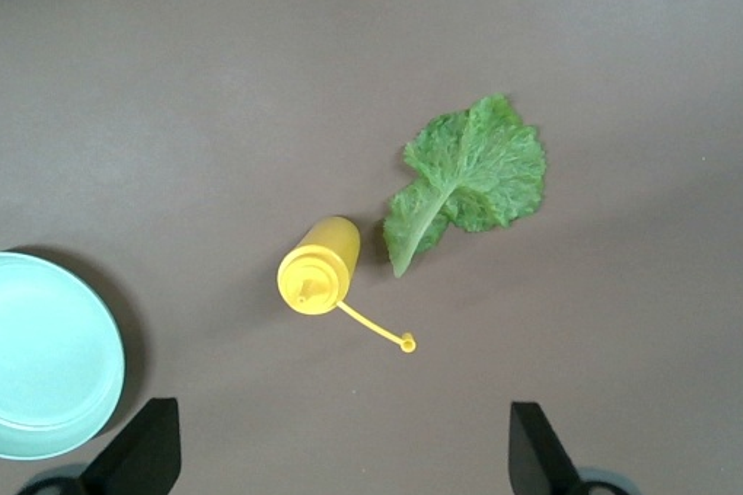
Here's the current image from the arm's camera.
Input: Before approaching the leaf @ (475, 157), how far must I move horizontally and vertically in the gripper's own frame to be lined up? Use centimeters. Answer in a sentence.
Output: The in-plane displacement from the gripper axis to the leaf @ (475, 157) amounts to 8.9cm right and 6.7cm up.
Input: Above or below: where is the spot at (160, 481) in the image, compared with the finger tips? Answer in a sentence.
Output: The spot at (160, 481) appears below the finger tips in the image.
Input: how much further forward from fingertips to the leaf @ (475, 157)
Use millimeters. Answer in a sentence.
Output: The approach depth from the fingertips to the leaf @ (475, 157) is about 324mm.
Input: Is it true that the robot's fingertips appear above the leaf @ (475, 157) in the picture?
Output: No.
